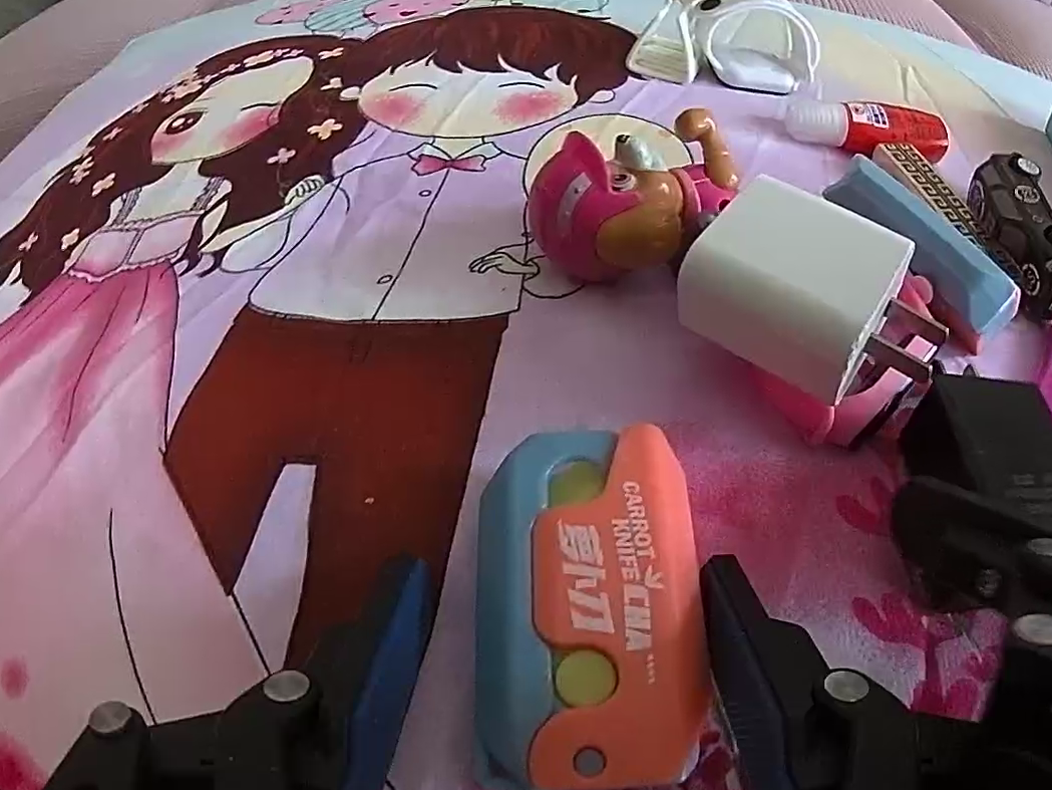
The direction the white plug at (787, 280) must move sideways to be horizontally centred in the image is left.
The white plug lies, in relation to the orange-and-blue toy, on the right side of it in the image.
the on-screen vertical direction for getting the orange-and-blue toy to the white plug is up
